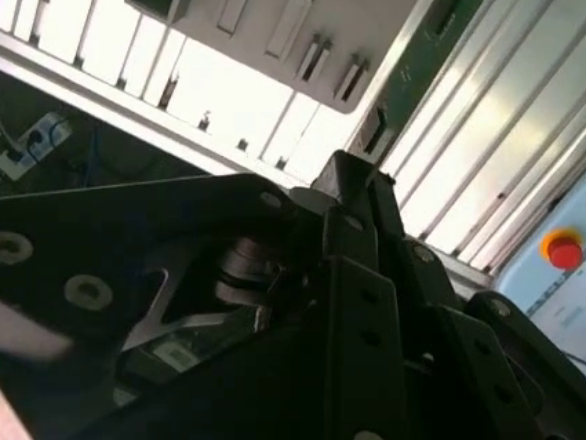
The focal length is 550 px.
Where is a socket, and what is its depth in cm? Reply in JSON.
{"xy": [51, 131], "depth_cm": 137.0}
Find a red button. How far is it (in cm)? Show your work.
Pixel: (563, 250)
Endpoints: (548, 253), (582, 253)
Size in the image = 582 - 548 = 34 px
Real size ≈ 3.0 cm
Depth = focal length * real size / size in the image = 550 * 3.0 / 34 = 48.5 cm
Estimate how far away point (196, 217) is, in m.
0.100
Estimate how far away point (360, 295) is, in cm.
9.4
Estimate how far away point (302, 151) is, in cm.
50.8
